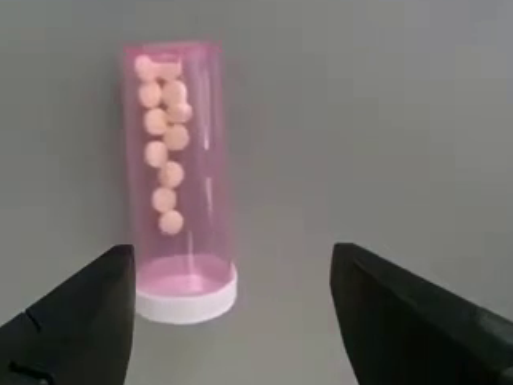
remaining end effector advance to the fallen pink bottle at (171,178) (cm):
1.8
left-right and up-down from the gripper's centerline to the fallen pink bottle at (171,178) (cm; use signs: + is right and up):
(-1.7, 1.5)
